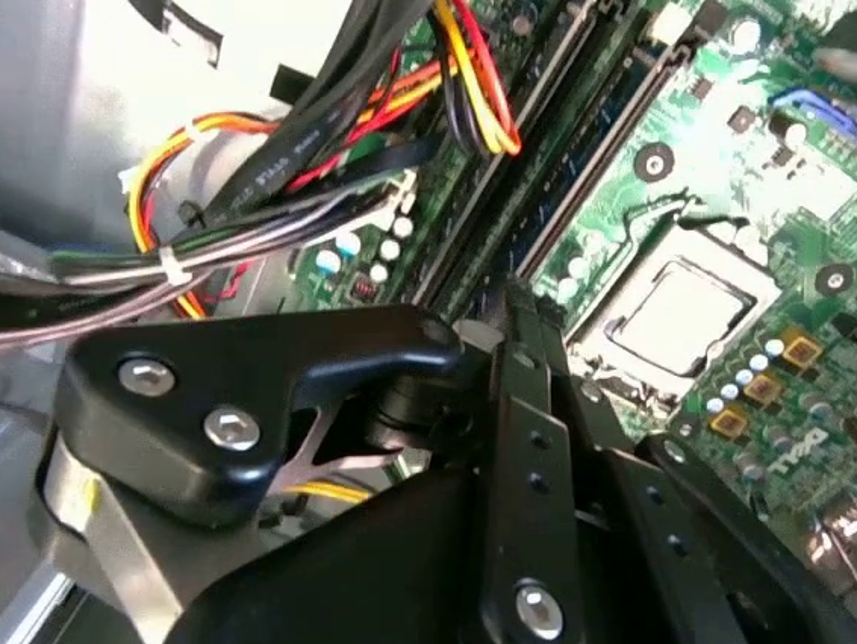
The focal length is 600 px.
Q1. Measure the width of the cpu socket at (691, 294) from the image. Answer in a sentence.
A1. From the image, the width of the cpu socket at (691, 294) is estimated at 5.5cm.

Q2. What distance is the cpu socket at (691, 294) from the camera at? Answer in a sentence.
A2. Along the camera's viewing axis, the cpu socket at (691, 294) is 19.4cm out.

